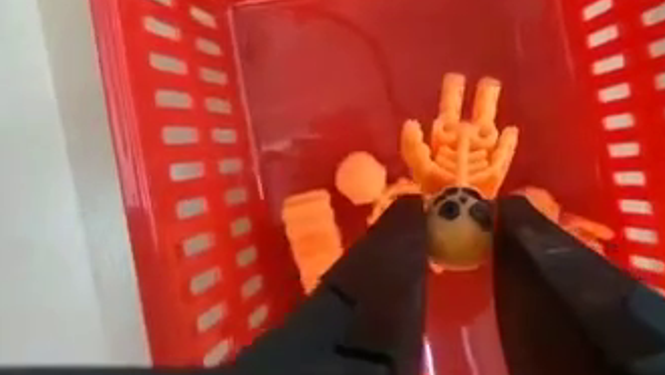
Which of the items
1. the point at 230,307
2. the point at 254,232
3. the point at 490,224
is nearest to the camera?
the point at 490,224

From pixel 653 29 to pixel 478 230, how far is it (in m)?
0.066

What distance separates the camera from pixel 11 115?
17.2 centimetres

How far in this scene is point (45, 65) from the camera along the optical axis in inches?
6.73

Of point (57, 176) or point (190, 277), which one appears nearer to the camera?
point (190, 277)

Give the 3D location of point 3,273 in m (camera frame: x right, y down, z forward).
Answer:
(-0.080, 0.020, 0.173)

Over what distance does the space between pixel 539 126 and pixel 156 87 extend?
3.70 inches

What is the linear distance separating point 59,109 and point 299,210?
68mm

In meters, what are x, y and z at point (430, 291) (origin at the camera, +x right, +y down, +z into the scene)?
(0.025, 0.026, 0.167)

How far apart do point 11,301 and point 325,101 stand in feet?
0.298

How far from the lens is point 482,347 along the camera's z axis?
0.169 metres

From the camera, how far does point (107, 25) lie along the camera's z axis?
0.113m

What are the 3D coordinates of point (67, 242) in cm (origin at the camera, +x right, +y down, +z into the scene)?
(-6.5, 1.3, 17.3)

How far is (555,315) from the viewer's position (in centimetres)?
7.5

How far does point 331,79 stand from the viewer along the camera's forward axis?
0.166m

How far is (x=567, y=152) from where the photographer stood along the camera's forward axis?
162 mm

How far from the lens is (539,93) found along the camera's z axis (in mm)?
164

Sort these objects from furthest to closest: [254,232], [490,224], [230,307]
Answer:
[254,232] → [230,307] → [490,224]

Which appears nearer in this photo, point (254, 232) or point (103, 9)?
point (103, 9)

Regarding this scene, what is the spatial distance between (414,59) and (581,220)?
58 mm

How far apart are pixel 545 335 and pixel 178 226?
70 millimetres

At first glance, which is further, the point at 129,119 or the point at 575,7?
the point at 575,7

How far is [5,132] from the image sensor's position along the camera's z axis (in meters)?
0.172
